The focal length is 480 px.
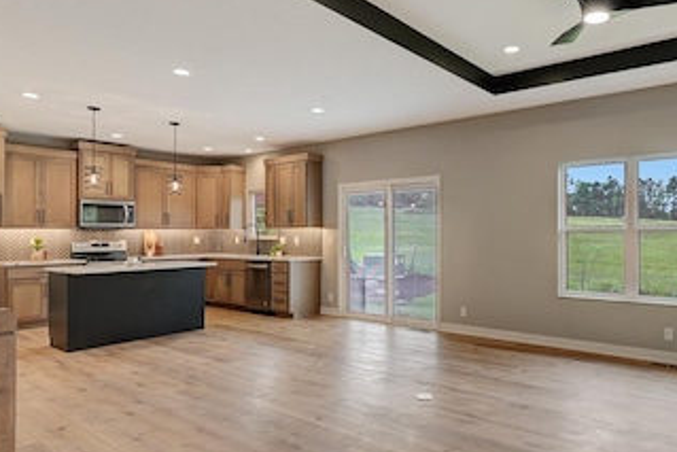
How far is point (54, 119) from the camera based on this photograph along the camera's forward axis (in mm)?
7083

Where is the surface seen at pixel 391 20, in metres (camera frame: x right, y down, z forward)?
(0.47, -1.60, 3.78)

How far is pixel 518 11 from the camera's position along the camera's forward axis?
11.3 ft

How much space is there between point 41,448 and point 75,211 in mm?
5674

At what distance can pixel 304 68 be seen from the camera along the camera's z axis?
176 inches

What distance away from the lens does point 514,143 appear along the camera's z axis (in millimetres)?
5596

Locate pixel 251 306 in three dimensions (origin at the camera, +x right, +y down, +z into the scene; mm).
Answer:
(-1287, 1364, 8324)

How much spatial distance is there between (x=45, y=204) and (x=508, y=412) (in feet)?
24.1

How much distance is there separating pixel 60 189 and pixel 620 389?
26.5 feet

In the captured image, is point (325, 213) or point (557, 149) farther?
point (325, 213)

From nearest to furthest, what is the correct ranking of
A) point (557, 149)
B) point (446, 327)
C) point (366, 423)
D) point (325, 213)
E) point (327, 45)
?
point (366, 423) → point (327, 45) → point (557, 149) → point (446, 327) → point (325, 213)

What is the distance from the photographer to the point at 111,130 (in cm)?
776

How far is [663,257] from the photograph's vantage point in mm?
4370

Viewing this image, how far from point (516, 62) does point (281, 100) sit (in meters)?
2.57

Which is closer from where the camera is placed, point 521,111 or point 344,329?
point 521,111

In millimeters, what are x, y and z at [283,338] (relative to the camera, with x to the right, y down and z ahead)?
(-582, 1427, 6196)

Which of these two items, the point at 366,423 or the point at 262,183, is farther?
the point at 262,183

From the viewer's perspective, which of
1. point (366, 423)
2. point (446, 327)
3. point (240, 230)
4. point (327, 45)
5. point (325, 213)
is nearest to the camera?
point (366, 423)

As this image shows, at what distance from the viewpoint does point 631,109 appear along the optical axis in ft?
15.0

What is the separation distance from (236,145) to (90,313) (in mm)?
3729

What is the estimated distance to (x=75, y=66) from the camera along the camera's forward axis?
4762mm

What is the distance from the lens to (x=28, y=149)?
7.88m

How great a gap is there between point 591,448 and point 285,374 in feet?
9.06
